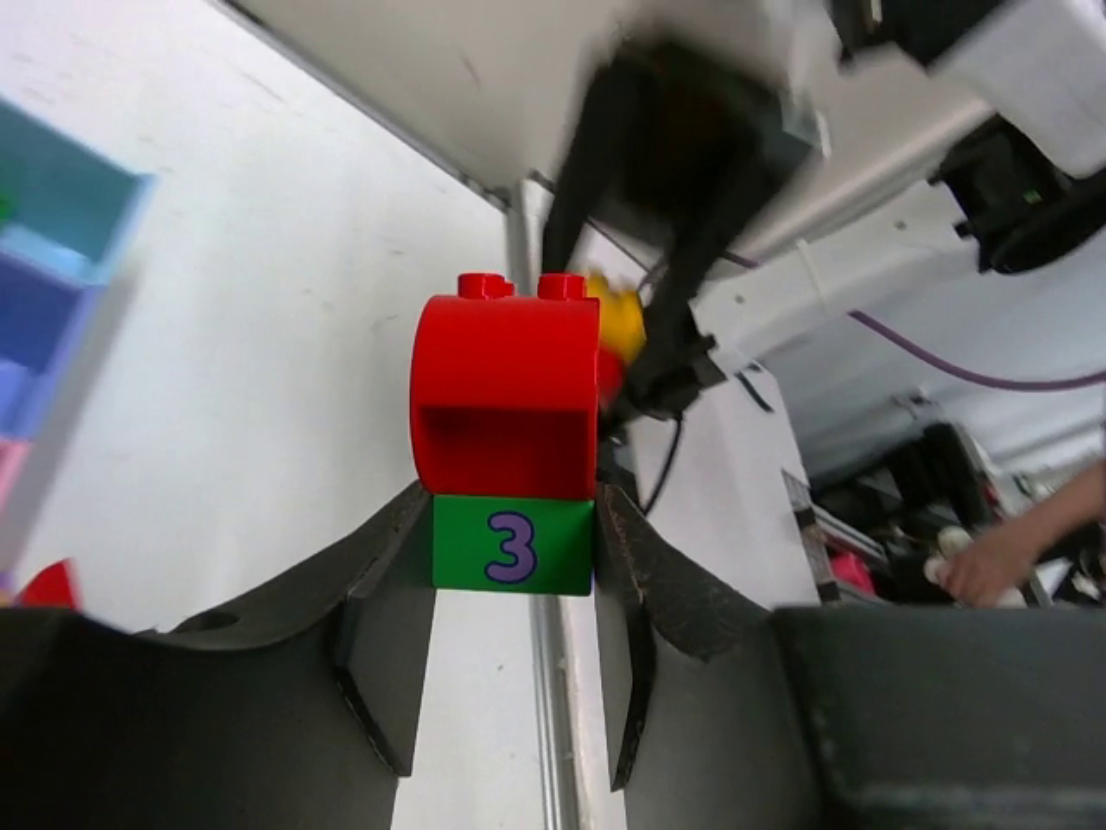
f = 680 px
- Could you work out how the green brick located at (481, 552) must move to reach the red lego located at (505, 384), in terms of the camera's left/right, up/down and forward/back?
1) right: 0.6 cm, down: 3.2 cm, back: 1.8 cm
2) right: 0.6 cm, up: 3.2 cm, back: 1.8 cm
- 2) right: 0.6 cm, up: 3.2 cm, back: 1.8 cm
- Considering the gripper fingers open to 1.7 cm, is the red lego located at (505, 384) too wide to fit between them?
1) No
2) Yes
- 2) Yes
